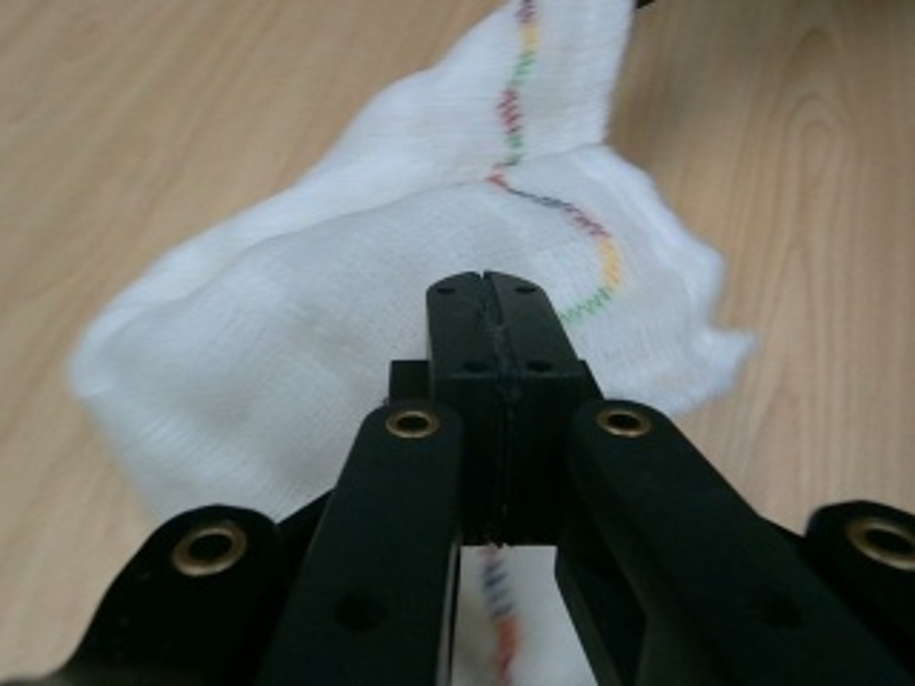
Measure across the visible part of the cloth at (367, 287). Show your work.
True span ≈ 15.8 cm
Endpoints: (77, 391), (653, 186)
Span in the image = √((653 - 77)² + (391 - 186)²) = 611 px
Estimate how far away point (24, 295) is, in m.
0.206
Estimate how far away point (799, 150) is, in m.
0.211
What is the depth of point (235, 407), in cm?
13.6
